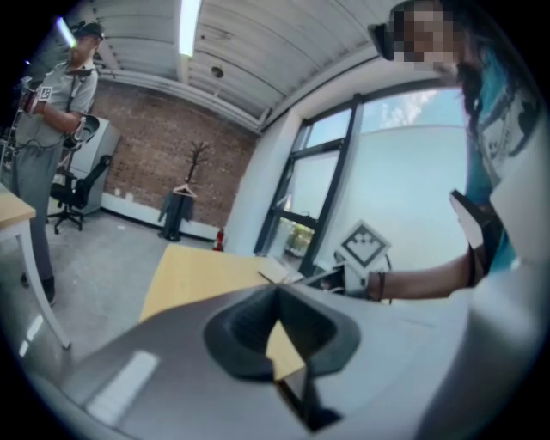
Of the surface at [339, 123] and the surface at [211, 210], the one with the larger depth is the surface at [211, 210].
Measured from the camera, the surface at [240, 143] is 2.50m away.
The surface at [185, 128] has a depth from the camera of 1.88m.
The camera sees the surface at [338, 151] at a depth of 1.17m.
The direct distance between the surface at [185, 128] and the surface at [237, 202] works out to 1.82m.
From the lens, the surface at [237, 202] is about 2.47m away.
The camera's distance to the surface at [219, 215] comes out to 2.61m.
